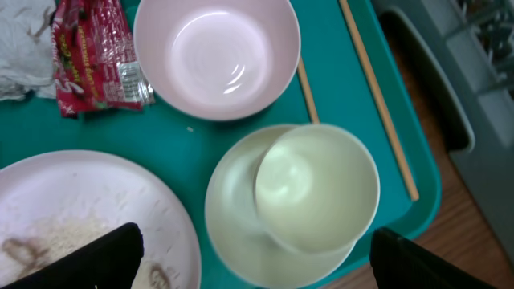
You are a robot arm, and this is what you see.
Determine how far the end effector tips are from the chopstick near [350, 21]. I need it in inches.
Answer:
9 inches from the fingertips.
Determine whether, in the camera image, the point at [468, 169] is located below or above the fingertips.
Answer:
In the camera image, the point at [468, 169] is above the fingertips.
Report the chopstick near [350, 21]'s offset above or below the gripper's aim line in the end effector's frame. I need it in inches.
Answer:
Move the gripper 3 inches up.
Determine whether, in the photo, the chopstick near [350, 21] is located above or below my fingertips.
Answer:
In the photo, the chopstick near [350, 21] is above the fingertips.
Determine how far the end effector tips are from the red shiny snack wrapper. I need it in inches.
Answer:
7 inches from the fingertips.
